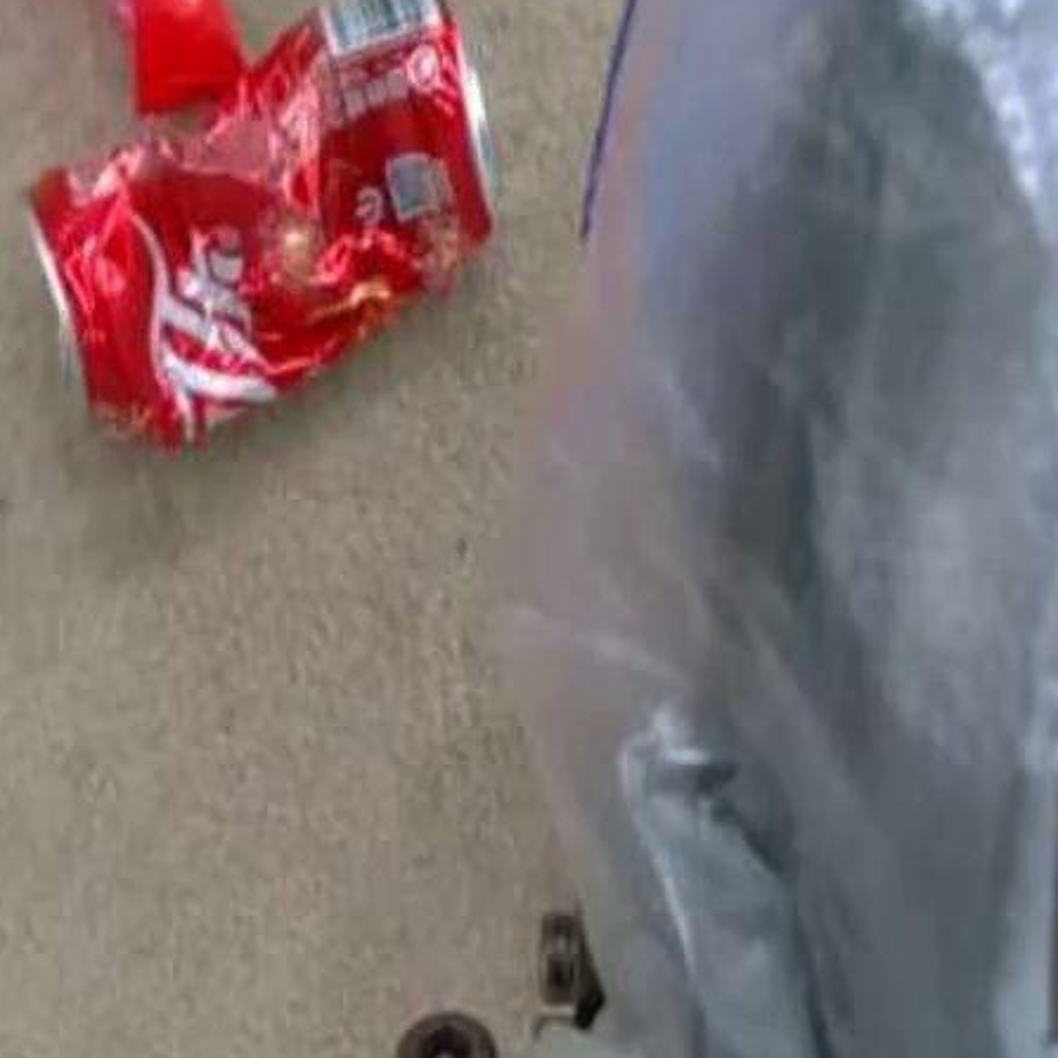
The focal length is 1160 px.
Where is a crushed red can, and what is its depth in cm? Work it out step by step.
Position in the image: (261, 209)
Endpoints: (71, 342), (481, 91)
Span in the image = sqrt((481 - 71)^2 + (342 - 91)^2) = 481 px
Actual span: about 12.7 cm
Depth = focal length * actual span / span in the image = 1160 * 12.7 / 481 = 30.6 cm
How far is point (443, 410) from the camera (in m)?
0.373
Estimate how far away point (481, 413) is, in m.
0.378
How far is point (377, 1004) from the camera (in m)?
0.361
